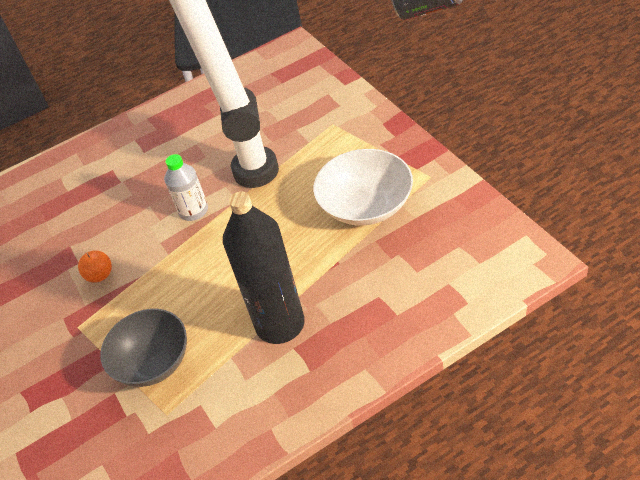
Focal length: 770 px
### How far is the bowl at (363, 186) from where the picture was taken?
A. 5 ft
B. 3 ft
A.

### How far is point (75, 454) from where the picture was taken?
A. 11 ft
B. 7 ft
C. 4 ft
C.

### How far is the bottle at (185, 189) from where the picture was taken?
A. 9 ft
B. 16 ft
C. 3 ft
D. 5 ft
D.

### How far is point (611, 256) from where the picture was taken?
A. 31 ft
B. 4 ft
C. 8 ft
D. 16 ft
C.

